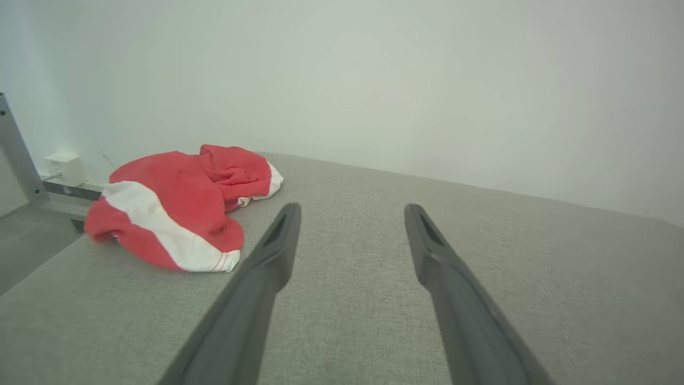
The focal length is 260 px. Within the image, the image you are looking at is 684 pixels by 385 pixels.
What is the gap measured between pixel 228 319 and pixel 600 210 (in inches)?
25.48

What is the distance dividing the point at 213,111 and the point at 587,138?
37.50 inches

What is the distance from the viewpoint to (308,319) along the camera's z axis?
0.21 m

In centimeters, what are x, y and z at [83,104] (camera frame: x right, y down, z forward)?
(-74.8, -28.5, 69.8)

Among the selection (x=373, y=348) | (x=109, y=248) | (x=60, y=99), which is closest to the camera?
(x=373, y=348)

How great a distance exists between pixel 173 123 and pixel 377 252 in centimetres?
71.5

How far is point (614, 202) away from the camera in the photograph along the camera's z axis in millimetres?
692

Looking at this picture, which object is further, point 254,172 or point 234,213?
point 254,172

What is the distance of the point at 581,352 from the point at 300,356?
0.24 meters

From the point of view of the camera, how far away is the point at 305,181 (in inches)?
16.32

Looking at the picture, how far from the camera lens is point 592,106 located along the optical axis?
1.954 feet

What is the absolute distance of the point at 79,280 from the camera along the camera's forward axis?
0.23 meters

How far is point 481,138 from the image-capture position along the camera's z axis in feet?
2.14

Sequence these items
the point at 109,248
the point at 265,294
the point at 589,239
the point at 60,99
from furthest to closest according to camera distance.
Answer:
the point at 60,99 → the point at 589,239 → the point at 109,248 → the point at 265,294

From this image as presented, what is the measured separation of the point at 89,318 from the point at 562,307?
0.42 meters

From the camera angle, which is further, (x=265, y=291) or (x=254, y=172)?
(x=254, y=172)

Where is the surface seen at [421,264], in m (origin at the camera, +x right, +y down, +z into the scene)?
(0.025, 0.020, 0.085)

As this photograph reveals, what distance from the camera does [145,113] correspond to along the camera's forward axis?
697mm

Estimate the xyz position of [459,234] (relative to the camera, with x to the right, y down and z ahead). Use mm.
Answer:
(145, 39, 331)

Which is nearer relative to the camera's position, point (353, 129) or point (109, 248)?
point (109, 248)

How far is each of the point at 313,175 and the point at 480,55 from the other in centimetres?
47.3

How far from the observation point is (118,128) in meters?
0.72

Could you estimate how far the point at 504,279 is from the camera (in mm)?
272
